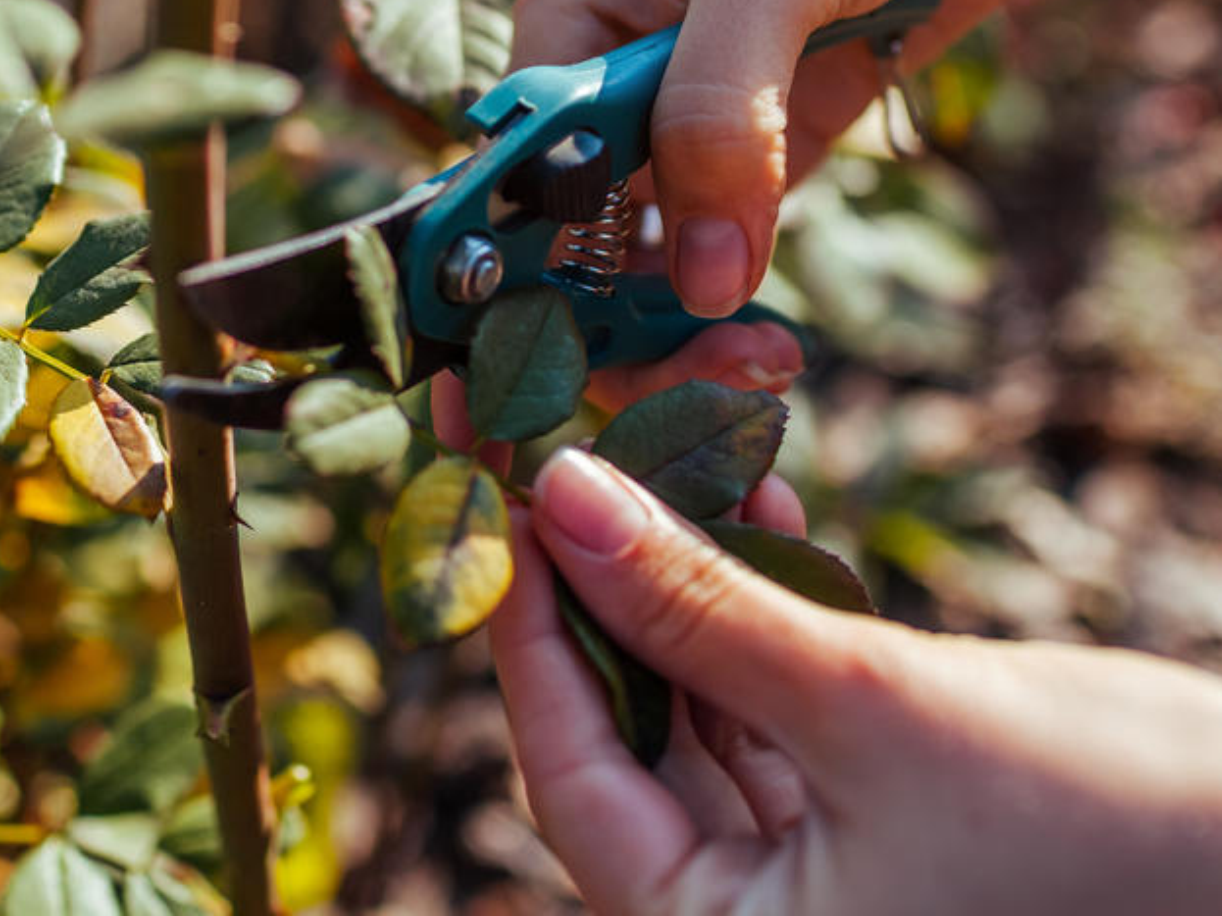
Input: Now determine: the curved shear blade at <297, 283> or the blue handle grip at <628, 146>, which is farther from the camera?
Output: blue handle grip
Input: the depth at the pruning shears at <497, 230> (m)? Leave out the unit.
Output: 0.356
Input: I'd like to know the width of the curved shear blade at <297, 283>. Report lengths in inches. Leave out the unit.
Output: 0.8
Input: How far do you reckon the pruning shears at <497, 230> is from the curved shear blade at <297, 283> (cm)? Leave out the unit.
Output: 6.0
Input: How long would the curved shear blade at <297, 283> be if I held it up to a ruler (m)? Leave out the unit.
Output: 0.050
